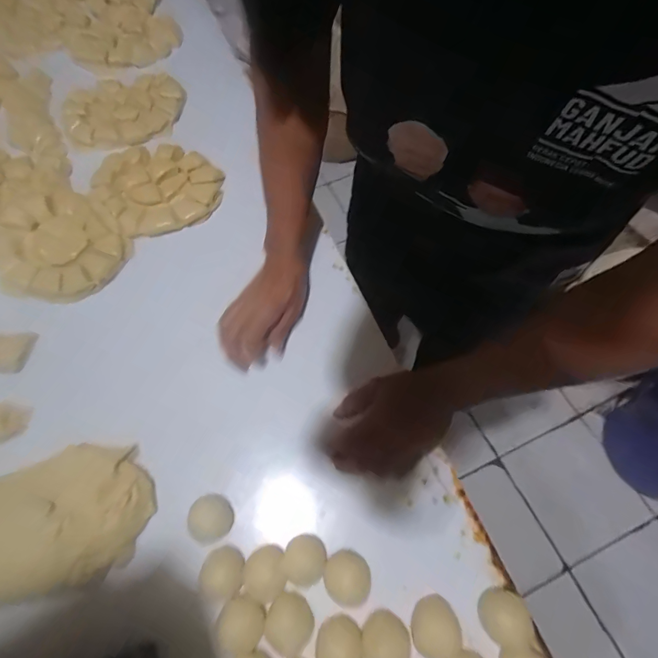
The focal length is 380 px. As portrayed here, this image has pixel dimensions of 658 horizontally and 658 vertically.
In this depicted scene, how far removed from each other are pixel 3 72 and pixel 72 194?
432 millimetres

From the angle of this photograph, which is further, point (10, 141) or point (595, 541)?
point (595, 541)

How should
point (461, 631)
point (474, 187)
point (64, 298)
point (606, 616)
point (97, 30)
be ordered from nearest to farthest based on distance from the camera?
point (474, 187), point (461, 631), point (64, 298), point (97, 30), point (606, 616)

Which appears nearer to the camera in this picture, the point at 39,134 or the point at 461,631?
the point at 461,631

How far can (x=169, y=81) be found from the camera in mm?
674

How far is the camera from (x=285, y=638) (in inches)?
15.04

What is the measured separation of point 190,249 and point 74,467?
0.964 meters

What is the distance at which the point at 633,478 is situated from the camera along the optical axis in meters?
1.195

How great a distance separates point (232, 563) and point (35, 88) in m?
0.947

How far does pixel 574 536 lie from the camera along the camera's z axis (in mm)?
1167

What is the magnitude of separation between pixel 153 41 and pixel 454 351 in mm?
868

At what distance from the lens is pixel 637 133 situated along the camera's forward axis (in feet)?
0.695

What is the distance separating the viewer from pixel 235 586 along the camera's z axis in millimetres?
406

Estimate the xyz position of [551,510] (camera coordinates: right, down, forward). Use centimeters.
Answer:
(65.4, 53.0, 120.5)

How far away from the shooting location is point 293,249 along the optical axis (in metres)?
0.498

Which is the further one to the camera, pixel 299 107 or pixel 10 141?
pixel 10 141

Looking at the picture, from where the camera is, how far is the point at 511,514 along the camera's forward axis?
1247mm

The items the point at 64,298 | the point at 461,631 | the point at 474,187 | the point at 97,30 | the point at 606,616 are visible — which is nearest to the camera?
the point at 474,187

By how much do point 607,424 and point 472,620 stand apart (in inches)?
45.03

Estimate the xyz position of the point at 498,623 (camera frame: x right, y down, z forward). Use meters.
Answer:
(0.161, 0.278, 0.393)

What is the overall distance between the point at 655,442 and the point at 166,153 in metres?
1.516

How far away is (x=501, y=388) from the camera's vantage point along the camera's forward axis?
448mm

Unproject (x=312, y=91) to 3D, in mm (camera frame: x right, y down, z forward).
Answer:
(-19, -267, 406)
